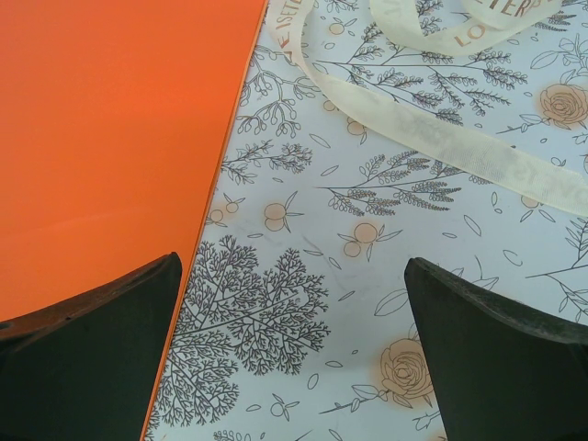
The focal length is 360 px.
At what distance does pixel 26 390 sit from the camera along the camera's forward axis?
66 mm

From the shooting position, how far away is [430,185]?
0.630 feet

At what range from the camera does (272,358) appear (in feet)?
0.55

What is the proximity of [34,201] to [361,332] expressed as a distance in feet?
0.60

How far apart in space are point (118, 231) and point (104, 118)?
0.07 meters

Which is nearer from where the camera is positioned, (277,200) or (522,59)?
(277,200)

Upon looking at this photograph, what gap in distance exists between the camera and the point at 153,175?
193mm

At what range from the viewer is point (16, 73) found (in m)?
0.21

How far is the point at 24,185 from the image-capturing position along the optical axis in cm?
19.2

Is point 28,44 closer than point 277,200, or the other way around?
point 277,200

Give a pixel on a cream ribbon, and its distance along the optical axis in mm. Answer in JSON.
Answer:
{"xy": [441, 138], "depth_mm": 200}

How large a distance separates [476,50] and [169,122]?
186 millimetres

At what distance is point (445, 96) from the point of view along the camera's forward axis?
0.681 feet

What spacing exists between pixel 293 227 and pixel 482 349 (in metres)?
0.11

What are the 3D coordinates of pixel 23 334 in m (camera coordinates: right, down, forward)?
(-0.053, 0.022, 0.069)

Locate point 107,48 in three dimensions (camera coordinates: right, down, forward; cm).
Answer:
(-11.3, -10.2, 21.4)

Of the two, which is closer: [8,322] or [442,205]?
[8,322]

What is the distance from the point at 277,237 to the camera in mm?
185
